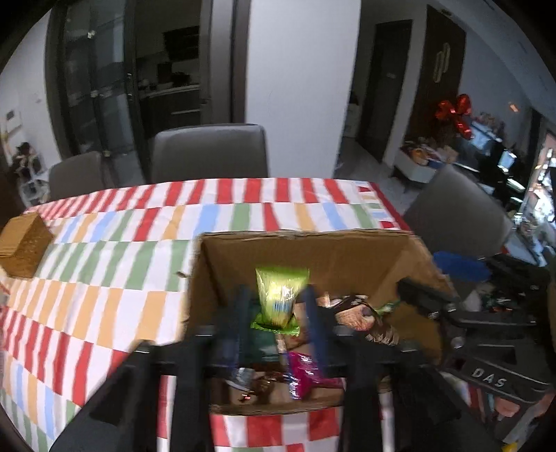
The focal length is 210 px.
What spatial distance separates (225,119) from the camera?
1.21m

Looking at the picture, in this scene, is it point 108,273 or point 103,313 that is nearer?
point 103,313

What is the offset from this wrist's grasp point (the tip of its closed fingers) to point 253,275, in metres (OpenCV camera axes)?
(-0.024, 0.008, 0.105)

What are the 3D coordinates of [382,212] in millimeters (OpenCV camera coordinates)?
(266, -59, 486)

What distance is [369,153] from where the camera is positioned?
2.77 m

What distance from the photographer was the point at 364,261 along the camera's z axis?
23.6 centimetres

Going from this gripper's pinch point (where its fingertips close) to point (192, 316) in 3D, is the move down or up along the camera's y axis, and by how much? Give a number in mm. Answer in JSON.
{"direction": "down", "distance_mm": 24}

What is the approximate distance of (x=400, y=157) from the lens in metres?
2.00

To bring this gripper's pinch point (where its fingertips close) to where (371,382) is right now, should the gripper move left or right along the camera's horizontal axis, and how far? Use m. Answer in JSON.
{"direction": "right", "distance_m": 0.032}

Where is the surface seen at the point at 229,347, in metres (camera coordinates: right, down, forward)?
(-0.019, 0.045, 0.077)

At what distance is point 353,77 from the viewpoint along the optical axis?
2.68 meters

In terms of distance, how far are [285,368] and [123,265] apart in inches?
13.05

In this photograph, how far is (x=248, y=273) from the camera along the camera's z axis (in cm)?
23.2

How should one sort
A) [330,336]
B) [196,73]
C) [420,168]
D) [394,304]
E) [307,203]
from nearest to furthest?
[330,336]
[394,304]
[307,203]
[420,168]
[196,73]

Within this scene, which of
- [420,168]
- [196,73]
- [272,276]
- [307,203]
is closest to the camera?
[272,276]

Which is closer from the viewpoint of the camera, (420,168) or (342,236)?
(342,236)

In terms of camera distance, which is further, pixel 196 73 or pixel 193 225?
pixel 196 73

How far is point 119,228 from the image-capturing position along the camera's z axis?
39.2 cm

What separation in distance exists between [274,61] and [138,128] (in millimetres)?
985

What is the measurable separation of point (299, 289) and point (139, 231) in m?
0.41

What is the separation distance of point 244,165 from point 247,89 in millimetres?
696

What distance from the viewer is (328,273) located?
0.805 feet

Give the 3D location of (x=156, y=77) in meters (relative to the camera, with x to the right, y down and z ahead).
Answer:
(-1.920, -2.571, 2.324)

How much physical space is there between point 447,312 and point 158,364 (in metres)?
0.15

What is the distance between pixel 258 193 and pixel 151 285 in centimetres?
31.5

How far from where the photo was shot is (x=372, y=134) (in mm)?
2671

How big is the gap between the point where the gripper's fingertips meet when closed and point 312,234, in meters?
0.09
